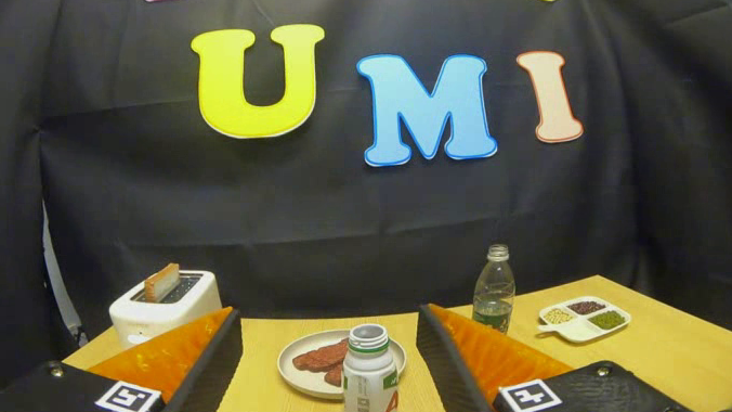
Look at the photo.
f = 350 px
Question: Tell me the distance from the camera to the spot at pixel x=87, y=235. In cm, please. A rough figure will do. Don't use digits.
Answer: sixty-seven centimetres

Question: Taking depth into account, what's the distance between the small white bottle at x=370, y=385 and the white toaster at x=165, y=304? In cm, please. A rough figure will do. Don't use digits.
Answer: thirty-one centimetres

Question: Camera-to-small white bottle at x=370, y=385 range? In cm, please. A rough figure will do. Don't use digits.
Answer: twenty-nine centimetres

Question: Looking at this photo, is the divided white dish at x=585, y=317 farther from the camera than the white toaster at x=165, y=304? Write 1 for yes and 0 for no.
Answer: 1

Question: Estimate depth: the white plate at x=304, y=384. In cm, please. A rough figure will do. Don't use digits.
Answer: forty-six centimetres

